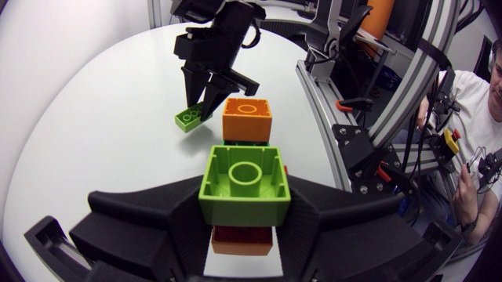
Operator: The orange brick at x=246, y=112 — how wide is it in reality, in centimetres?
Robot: 3.1 centimetres
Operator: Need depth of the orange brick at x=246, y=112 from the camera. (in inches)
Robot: 4.8 inches
